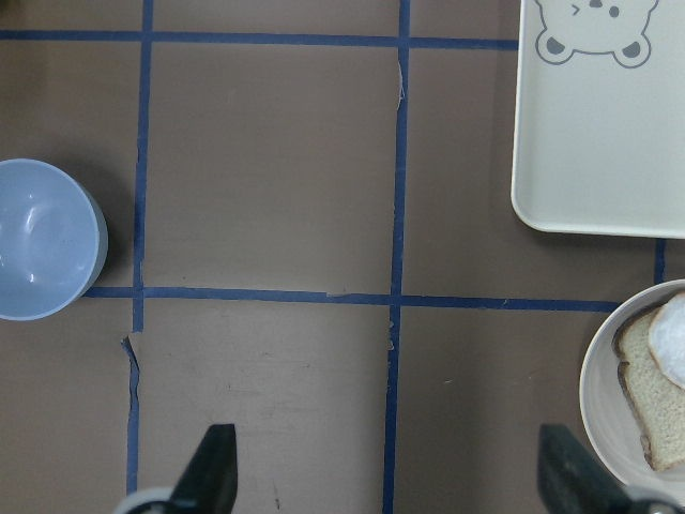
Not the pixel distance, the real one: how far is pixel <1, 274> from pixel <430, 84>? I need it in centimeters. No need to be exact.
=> roughly 43 centimetres
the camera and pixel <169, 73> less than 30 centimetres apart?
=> no
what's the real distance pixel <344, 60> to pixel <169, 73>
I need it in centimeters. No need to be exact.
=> About 16 centimetres apart.
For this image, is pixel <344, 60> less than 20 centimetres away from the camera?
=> no
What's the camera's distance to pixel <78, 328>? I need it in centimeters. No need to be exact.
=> That's 47 centimetres.
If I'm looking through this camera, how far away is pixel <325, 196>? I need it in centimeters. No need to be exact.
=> Estimated at 46 centimetres.
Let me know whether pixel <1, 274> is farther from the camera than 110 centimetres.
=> no
